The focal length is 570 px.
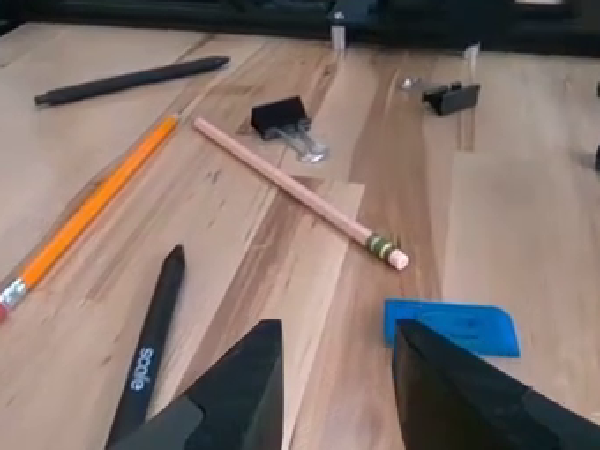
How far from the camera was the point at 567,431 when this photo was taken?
6.3 centimetres

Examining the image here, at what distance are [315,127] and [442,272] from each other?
147 millimetres

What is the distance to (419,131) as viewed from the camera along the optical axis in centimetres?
35.1

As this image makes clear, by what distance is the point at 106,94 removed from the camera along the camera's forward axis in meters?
0.405

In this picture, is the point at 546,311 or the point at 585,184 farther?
the point at 585,184

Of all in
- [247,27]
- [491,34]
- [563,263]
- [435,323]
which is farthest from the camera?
[247,27]

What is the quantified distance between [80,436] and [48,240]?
0.378ft

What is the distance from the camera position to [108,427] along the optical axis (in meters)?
0.185

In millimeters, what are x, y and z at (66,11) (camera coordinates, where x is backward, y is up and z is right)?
(-533, 198, -217)

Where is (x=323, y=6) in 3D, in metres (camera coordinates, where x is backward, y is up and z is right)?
(-0.492, 0.185, 0.020)

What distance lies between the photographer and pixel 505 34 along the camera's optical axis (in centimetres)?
44.9

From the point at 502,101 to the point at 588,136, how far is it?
6.3 centimetres

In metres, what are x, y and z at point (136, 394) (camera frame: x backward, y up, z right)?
(-0.190, -0.057, -0.055)

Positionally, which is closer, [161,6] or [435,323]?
[435,323]

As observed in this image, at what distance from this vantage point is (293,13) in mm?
487

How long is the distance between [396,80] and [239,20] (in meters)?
0.160

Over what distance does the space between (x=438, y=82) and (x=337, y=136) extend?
0.362 feet

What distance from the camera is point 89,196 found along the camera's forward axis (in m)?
0.299

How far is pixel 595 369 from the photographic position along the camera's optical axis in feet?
0.662

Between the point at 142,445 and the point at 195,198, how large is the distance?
242 mm

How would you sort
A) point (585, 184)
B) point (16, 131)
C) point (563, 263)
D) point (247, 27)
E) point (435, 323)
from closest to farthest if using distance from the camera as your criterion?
point (435, 323) → point (563, 263) → point (585, 184) → point (16, 131) → point (247, 27)

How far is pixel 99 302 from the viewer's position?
234 millimetres

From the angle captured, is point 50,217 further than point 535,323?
Yes
